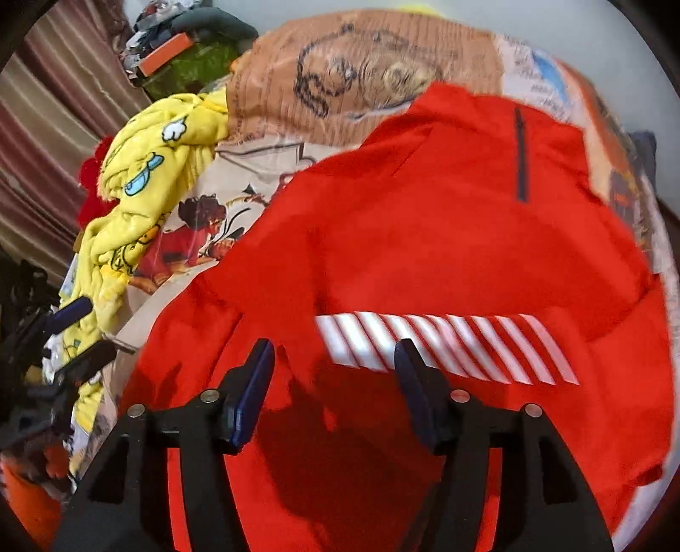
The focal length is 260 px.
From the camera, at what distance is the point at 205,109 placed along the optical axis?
31.6 centimetres

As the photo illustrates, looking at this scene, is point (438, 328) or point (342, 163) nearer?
point (438, 328)

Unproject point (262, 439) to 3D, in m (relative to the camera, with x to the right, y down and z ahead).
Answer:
(-0.042, 0.095, 0.132)

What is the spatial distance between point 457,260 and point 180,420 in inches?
6.34

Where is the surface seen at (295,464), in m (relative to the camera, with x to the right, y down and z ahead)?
(-0.021, 0.104, 0.120)

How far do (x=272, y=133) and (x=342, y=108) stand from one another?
0.369 feet

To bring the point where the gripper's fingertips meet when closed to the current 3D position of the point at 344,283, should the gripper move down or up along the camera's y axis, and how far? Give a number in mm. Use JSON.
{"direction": "up", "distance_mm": 35}

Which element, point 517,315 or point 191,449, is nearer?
point 191,449

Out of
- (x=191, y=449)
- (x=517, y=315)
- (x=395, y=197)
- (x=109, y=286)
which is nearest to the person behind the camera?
(x=191, y=449)

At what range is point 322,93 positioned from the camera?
12.05 inches

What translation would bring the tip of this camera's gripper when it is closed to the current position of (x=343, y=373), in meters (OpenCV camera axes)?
(0.005, 0.015, 0.011)

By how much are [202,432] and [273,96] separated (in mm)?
402

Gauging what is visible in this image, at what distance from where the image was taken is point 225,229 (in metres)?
0.313

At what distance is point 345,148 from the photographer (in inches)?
12.69

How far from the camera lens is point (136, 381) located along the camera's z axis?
0.592ft

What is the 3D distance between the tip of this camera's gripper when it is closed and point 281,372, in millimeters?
45

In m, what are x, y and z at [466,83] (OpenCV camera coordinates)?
(0.182, -0.269, 0.244)

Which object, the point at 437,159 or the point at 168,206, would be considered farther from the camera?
the point at 168,206

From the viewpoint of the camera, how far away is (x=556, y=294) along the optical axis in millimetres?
118

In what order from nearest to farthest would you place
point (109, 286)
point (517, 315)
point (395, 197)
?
point (517, 315) < point (395, 197) < point (109, 286)

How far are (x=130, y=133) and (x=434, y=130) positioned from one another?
1.621 feet

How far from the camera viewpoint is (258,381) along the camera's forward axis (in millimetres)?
90

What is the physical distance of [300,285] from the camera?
0.176 metres

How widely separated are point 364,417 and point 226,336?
0.115m

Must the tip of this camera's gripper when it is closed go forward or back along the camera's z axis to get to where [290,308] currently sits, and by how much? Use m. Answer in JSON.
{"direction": "forward", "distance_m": 0.041}

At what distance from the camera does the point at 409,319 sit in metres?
0.140

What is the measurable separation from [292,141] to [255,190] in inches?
3.71
